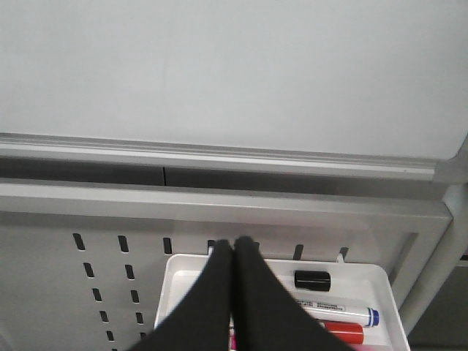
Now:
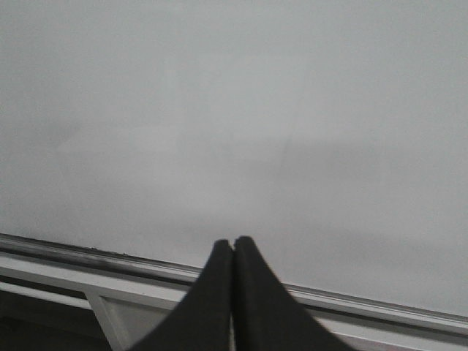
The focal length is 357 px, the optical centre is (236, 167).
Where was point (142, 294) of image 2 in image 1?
out of view
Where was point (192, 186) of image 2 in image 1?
out of view
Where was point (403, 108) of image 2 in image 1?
out of view
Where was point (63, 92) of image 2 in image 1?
out of view
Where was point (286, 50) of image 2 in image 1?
out of view
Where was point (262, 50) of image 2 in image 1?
out of view
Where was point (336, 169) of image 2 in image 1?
out of view
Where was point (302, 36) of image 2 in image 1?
out of view
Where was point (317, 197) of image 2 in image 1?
out of view
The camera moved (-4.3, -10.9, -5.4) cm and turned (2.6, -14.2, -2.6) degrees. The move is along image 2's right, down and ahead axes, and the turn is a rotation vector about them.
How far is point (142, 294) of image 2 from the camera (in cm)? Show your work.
In image 1: out of view, so can't triangulate
Estimated depth ~ 37.5 cm
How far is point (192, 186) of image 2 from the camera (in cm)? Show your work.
In image 1: out of view, so can't triangulate
Estimated depth ~ 27.9 cm
